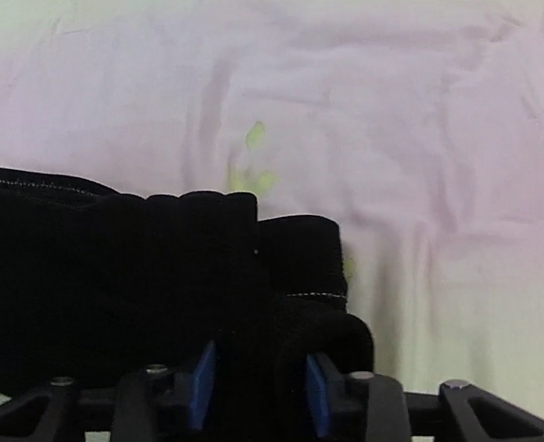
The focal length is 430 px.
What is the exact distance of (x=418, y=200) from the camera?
24.1 centimetres

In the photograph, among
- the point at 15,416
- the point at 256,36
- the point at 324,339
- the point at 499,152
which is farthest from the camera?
the point at 256,36

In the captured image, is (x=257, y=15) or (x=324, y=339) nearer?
(x=324, y=339)

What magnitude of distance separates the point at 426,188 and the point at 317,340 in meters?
0.14

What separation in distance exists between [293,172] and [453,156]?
0.10 m

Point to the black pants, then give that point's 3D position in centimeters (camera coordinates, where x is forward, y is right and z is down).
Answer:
(64, 290), at (14.2, -7.4, 2.4)

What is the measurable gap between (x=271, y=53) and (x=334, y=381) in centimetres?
27.5

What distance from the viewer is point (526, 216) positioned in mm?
225

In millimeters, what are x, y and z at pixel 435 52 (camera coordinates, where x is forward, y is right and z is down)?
(303, 126, -132)

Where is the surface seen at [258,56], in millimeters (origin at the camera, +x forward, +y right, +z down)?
(319, -10, -127)

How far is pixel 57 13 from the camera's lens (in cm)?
42.0

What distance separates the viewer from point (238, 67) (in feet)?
1.03

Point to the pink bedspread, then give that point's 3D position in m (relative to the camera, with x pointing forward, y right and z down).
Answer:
(384,64), at (0.301, 0.083, -0.116)

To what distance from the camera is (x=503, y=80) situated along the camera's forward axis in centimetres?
28.2

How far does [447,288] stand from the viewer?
0.693ft

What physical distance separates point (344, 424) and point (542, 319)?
0.543 ft

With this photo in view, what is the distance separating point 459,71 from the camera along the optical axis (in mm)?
290

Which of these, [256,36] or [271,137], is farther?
[256,36]

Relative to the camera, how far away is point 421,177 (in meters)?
0.25
